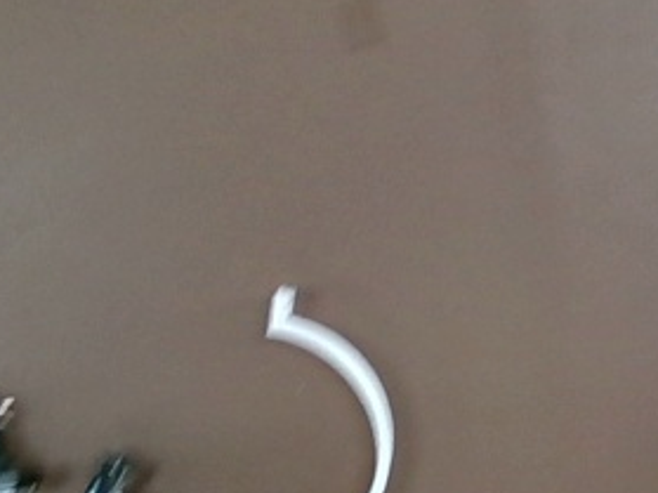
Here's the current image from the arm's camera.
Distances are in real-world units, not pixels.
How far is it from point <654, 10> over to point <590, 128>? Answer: 8.0 cm
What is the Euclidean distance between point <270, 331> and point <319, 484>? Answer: 10.2 cm
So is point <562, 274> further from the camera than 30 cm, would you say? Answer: Yep
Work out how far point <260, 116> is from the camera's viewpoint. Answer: 57.4 cm
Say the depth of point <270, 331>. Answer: 57.4 cm
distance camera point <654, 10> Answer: 54.4 cm
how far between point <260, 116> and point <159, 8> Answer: 8.7 cm
